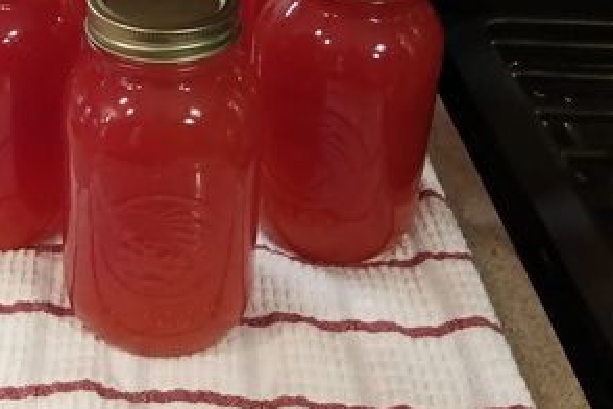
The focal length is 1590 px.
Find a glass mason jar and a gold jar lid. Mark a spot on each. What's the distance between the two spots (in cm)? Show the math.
Glass mason jar: at (161, 165), depth ≈ 94.0 cm
Gold jar lid: at (161, 15), depth ≈ 93.8 cm
Gap in the image plane ≈ 8.9 cm
Depth gap = 94.0 - 93.8 = 0.2 cm
Straight-line distance = √(gap in the image plane² + depth gap²) = √(8.9² + 0.2²) = 8.9 cm
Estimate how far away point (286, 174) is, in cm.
105.8
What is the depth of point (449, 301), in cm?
101.9
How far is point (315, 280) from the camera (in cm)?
104.5
